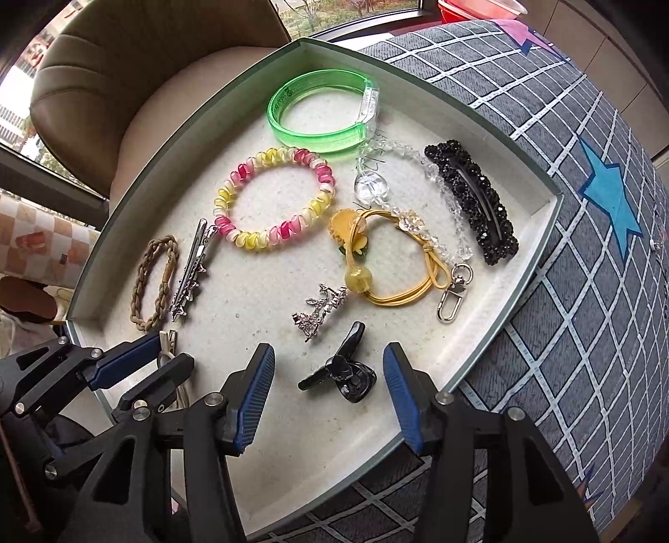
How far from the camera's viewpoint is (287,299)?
135 millimetres

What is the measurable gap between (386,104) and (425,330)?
0.15 metres

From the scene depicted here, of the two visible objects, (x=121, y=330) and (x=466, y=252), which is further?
(x=121, y=330)

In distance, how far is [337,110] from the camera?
0.15m

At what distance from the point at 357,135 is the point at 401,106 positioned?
0.149ft

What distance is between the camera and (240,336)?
0.446ft

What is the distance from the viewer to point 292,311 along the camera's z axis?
134mm

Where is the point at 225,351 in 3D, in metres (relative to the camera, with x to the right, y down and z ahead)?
(-0.059, 0.038, 0.136)

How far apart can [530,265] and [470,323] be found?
0.04 m

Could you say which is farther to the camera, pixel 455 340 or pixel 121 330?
pixel 121 330

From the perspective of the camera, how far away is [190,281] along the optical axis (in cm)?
13.8

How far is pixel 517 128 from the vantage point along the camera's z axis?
13.3cm

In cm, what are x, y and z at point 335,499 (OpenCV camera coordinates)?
(0.5, 13.6, 12.1)

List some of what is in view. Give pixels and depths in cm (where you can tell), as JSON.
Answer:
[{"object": "tray", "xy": [519, 287], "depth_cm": 9.3}, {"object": "silver charm", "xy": [319, 311], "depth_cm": 13.1}, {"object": "coiled pink-and-yellow band", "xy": [274, 198]}]

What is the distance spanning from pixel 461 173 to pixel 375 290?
8.9 centimetres

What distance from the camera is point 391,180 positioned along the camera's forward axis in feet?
0.45

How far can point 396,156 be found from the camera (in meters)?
0.14
